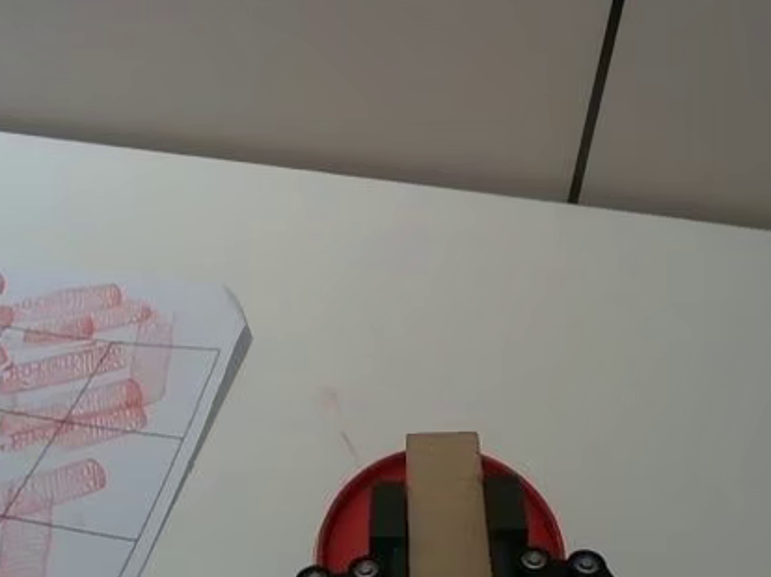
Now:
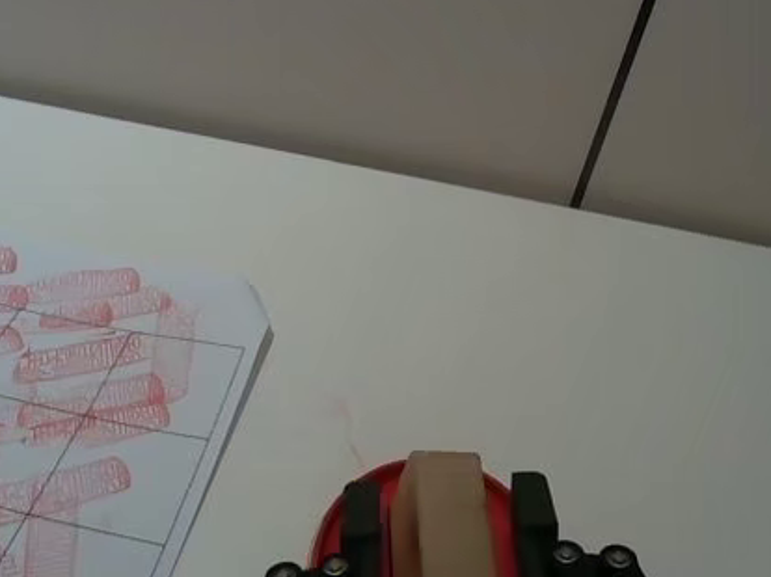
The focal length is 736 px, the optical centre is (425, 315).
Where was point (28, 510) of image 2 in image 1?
[4, 513]
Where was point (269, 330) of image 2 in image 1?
[245, 331]
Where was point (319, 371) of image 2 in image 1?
[296, 368]
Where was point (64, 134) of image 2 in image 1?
[54, 167]
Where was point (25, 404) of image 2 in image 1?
[5, 414]
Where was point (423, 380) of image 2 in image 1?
[402, 372]
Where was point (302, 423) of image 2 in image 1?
[278, 418]
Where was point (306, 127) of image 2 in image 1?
[286, 144]
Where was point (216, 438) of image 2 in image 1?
[192, 436]
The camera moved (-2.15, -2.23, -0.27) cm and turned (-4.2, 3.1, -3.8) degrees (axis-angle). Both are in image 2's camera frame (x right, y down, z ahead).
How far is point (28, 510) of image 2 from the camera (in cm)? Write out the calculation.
Match in image 1: (4, 513)
Lens distortion: small
With the camera's turn undone = (4, 513) rotated by (4.2, -3.1, 3.8) degrees = (-54, 432)
Parallax in x = -54 - 28 = -82 px
Pixels from centre = -54 - 425 = -479 px
Depth = (focal length * move right - pixels from centre * move ahead) / parallax = (736 * (-2.15) - (-479) * (-0.27)) / (-82) = (-1582.4 - 129.33) / (-82) = -1711.73 / (-82) = 20.9 cm
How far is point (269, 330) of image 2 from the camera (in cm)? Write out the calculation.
Match in image 1: (245, 331)
Lens distortion: small
With the camera's turn undone = (245, 331) rotated by (4.2, -3.1, 3.8) degrees = (203, 263)
Parallax in y = 263 - 330 = -67 px
Pixels from centre = 263 - 315 = -52 px
Depth = (focal length * move down - pixels from centre * move ahead) / parallax = (736 * (-2.23) - (-52) * (-0.27)) / (-67) = (-1641.28 - 14.04) / (-67) = -1655.32 / (-67) = 24.7 cm
